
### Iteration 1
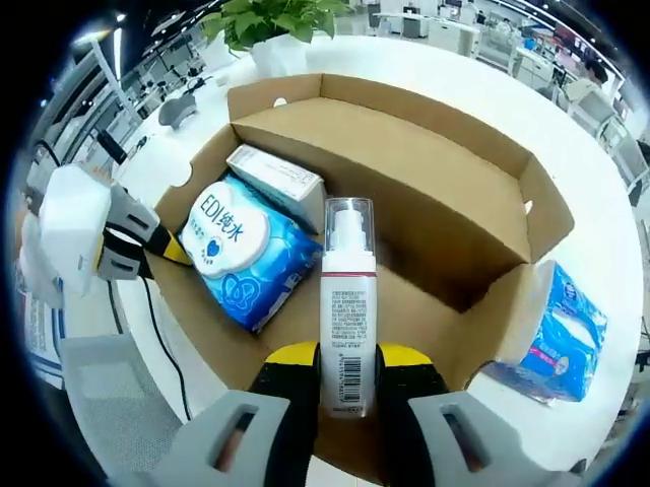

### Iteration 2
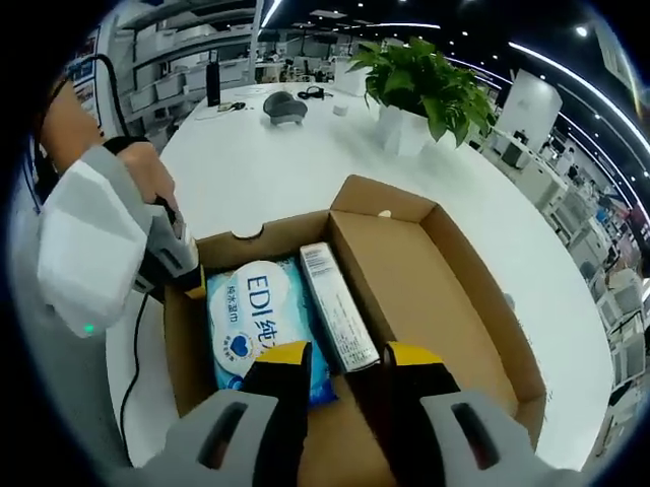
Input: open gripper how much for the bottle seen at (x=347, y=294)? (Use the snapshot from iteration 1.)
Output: roughly 27 mm
